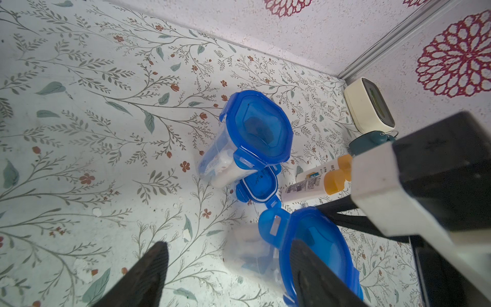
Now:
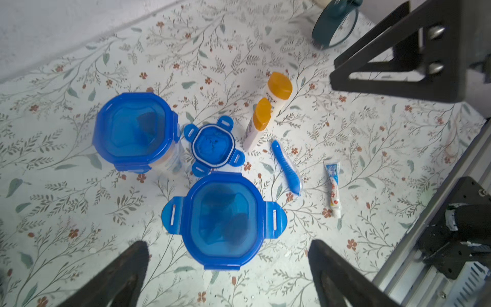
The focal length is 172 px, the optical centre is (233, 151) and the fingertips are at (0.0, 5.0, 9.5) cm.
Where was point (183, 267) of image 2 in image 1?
[185, 291]
